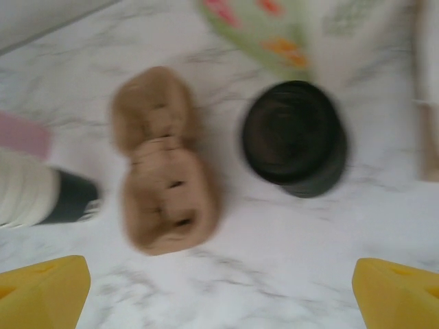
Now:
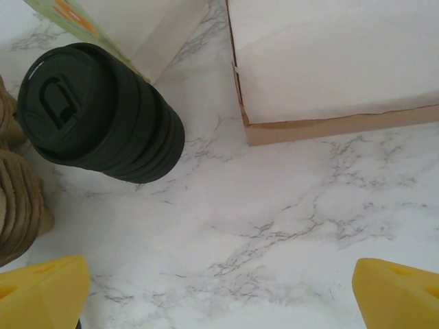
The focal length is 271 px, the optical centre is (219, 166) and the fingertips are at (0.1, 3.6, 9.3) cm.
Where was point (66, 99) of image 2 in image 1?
[295, 134]
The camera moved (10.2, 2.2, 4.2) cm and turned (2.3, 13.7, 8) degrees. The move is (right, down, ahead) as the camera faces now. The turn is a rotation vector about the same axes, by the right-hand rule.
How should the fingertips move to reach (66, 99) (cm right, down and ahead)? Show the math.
Same point in image 1: (295, 134)
Lens distortion: small
Without the rotation = (295, 134) rotated by (-2.3, -13.7, -8) degrees = (224, 140)
Disparity in x = 224 - 66 = 158 px
Pixels from centre = 224 - 219 = 5 px
Depth = (focal length * move right - pixels from centre * move ahead) / disparity = (271 * 10.2 - 5 * 4.2) / 158 = (2764.2 - 21) / 158 = 2743.2 / 158 = 17.4 cm
Right of the camera = (x - centre x) * depth / focal length = (66 - 219) * 17.4 / 271 = -9.8 cm
Down from the camera = (y - centre y) * depth / focal length = (99 - 166) * 17.4 / 271 = -4.3 cm
Offset = (right, down, depth) - fingertips = (-9.8, -4.3, 17.4) - (0.1, 3.6, 9.3) = (-9.9, -7.9, 8.1) cm
Is that point where the fingertips would close? no
